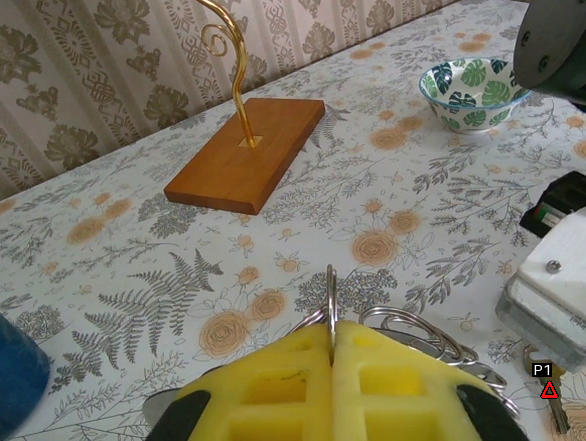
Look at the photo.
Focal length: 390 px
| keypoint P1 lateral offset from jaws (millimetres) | right 139 |
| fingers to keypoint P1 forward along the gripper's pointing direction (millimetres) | 100 |
